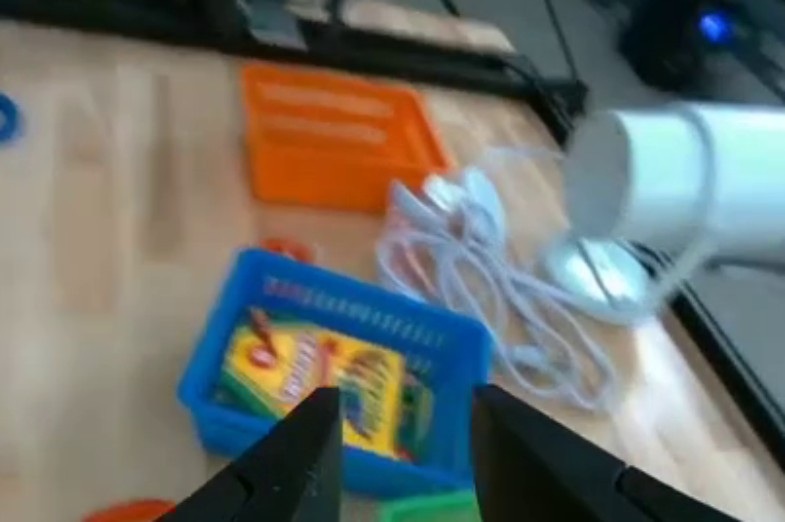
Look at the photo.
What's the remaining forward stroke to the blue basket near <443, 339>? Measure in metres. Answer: 0.256 m more.
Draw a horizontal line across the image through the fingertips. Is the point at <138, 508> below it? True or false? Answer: True.
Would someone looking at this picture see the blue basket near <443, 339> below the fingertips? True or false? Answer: False.
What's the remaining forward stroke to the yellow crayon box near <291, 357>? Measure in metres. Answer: 0.224 m more.
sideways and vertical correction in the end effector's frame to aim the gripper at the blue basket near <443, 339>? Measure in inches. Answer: The in-plane displacement from the gripper axis to the blue basket near <443, 339> amounts to 1.5 in to the right and 3.6 in down.
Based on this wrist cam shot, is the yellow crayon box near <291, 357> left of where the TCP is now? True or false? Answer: true
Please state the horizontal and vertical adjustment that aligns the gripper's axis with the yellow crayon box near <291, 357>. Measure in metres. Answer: Move the gripper 0.049 m to the left and 0.089 m down.
